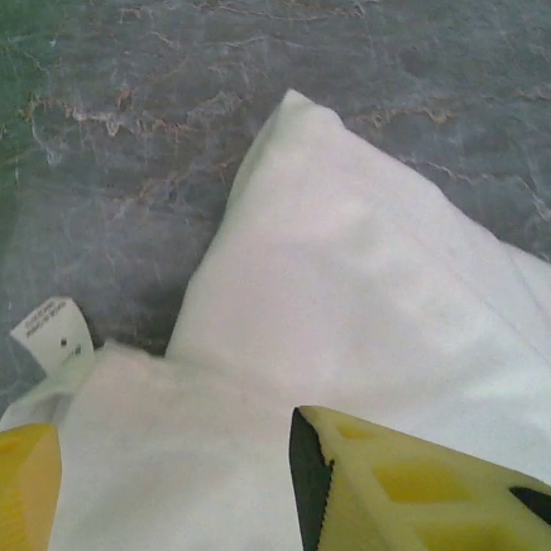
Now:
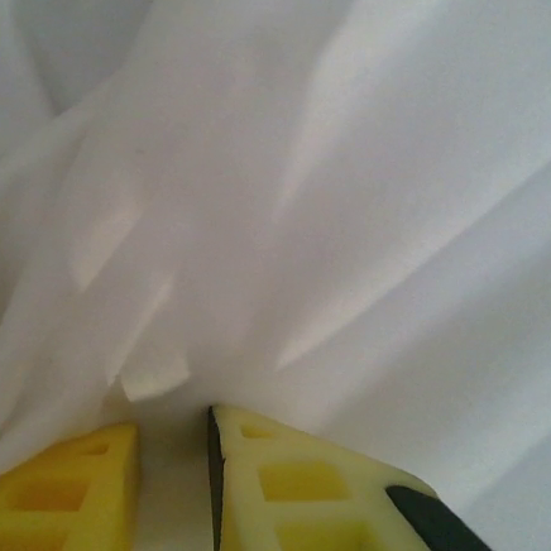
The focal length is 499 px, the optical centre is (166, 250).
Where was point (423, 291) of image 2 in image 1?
out of view
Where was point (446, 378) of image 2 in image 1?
out of view
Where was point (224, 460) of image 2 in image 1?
on the gripper
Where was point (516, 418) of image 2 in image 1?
out of view
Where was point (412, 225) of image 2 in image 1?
out of view
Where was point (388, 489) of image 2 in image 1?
on the gripper
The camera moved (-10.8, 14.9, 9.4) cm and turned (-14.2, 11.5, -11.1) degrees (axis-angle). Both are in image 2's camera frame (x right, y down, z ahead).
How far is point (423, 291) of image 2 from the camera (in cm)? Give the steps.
Same point in image 1: out of view, so can't triangulate
Estimated depth ≈ 11.2 cm
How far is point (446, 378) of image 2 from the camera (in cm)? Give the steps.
Same point in image 1: out of view, so can't triangulate
Estimated depth ≈ 11.5 cm
